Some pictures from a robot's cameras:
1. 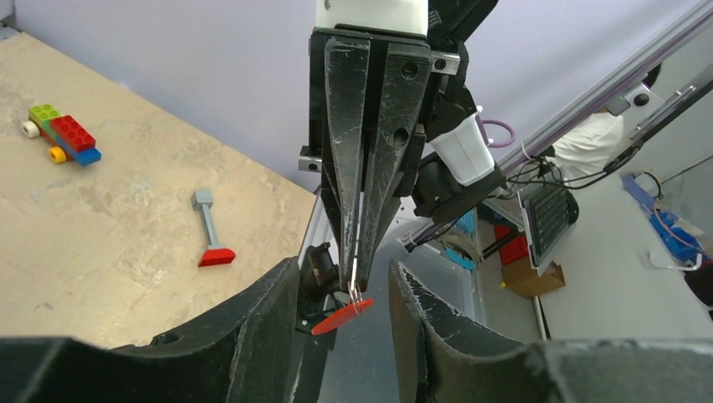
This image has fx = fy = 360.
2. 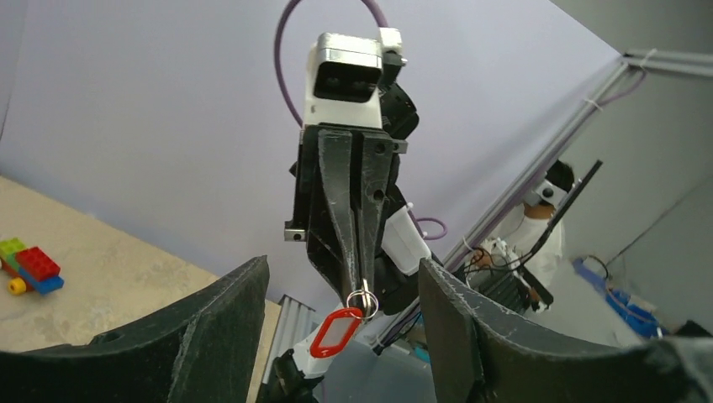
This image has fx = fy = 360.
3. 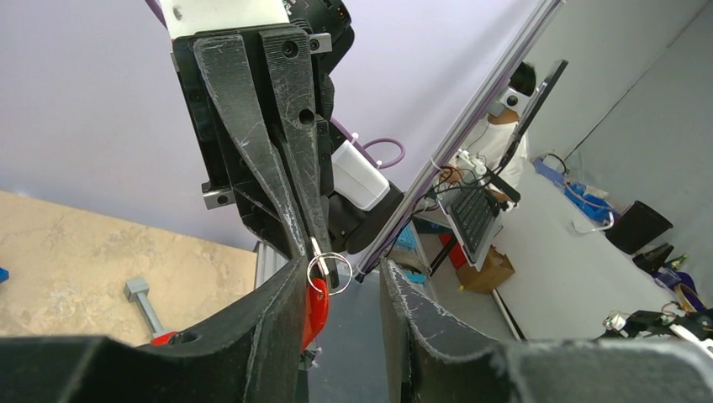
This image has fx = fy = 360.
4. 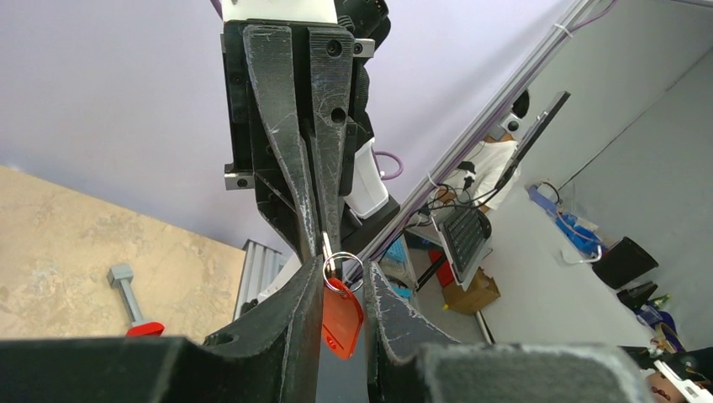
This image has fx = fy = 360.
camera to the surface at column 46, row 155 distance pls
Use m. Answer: 0.77 meters or so.
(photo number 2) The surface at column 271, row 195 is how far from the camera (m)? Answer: Roughly 0.87 meters.
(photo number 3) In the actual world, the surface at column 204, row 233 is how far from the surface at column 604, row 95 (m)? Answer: Approximately 2.96 meters.
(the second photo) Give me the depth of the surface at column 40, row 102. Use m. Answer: Depth: 0.77 meters.
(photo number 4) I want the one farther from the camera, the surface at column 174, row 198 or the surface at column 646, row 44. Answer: The surface at column 646, row 44.
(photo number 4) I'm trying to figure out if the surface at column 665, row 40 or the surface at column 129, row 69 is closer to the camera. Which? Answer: The surface at column 129, row 69 is nearer.
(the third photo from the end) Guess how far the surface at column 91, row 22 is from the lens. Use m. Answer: Around 0.71 meters.
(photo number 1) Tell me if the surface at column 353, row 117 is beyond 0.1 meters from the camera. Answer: Yes
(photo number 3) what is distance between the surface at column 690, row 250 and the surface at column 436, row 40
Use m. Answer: Approximately 2.38 meters.
